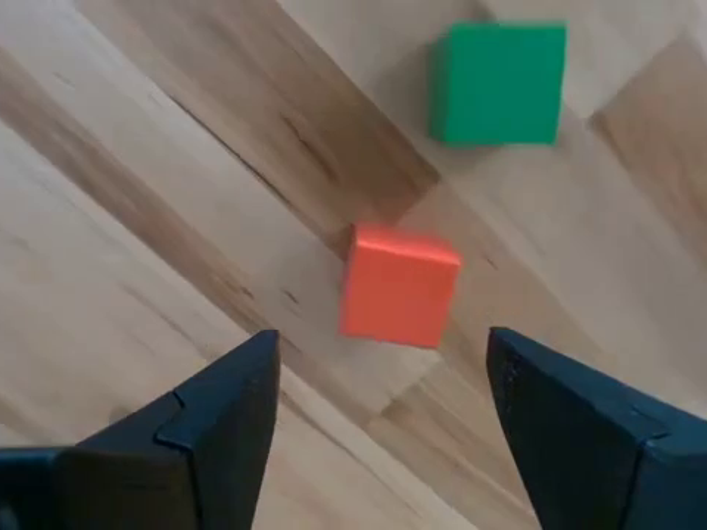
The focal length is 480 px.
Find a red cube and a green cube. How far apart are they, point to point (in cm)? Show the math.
Red cube: pixel (399, 287), depth ≈ 13.9 cm
Green cube: pixel (498, 84), depth ≈ 12.2 cm
Offset in the image plane ≈ 5.8 cm
Depth offset = 13.9 − 12.2 = 1.7 cm
Distance = √(offset in the image plane² + depth offset²) = √(5.8² + 1.7²) = 6.0 cm
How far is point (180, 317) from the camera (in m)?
0.173
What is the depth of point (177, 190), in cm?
15.9
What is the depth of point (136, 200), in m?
0.160
